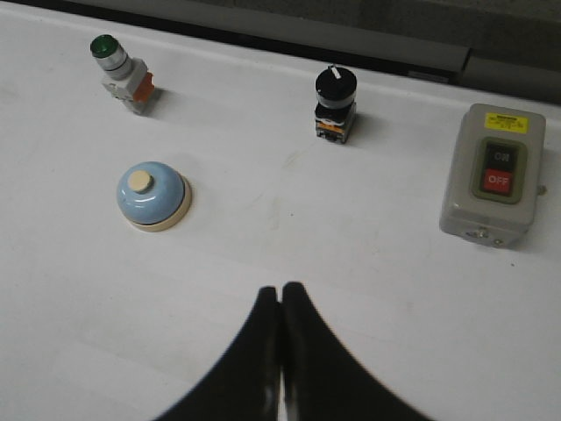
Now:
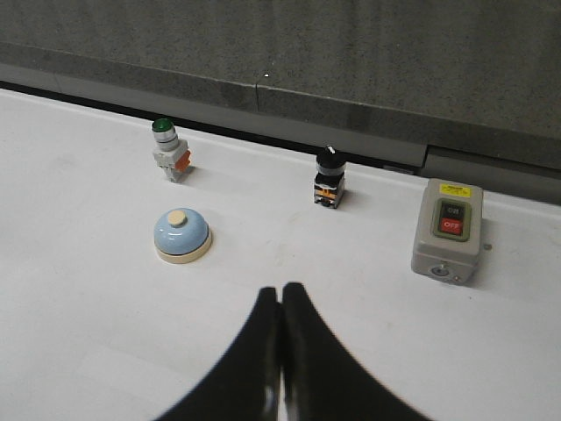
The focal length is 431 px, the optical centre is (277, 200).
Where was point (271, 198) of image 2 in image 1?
[261, 132]
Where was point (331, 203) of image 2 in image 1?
[338, 137]
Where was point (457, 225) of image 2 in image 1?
[505, 180]
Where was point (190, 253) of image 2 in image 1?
[165, 221]
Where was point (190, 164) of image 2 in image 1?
[155, 88]
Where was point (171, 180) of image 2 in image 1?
[134, 112]
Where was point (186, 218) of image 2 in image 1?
[152, 180]
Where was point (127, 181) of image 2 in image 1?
[81, 117]
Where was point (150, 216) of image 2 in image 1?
[114, 165]
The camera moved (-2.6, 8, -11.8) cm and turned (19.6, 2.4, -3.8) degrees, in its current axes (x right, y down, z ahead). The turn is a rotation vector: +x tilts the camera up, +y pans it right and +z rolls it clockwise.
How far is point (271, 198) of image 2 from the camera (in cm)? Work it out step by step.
Match in image 1: (261, 132)
Lens distortion: small
Without the rotation = (261, 132) rotated by (-19.6, -2.4, 3.8) degrees = (242, 279)
Disparity in y = 279 - 198 = 81 px
Pixels from centre = 279 - 200 = 79 px
Depth = (focal length * move down - pixels from centre * move ahead) / disparity = (431 * 8 - 79 * (-11.8)) / 81 = (3448 - (-932.2)) / 81 = 4380.2 / 81 = 54.1 cm
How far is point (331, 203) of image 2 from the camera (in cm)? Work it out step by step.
Match in image 1: (338, 137)
Lens distortion: small
Without the rotation = (338, 137) rotated by (-19.6, -2.4, 3.8) degrees = (319, 290)
Disparity in y = 290 - 203 = 87 px
Pixels from centre = 290 - 200 = 90 px
Depth = (focal length * move down - pixels from centre * move ahead) / disparity = (431 * 8 - 90 * (-11.8)) / 87 = (3448 - (-1062)) / 87 = 4510 / 87 = 51.8 cm
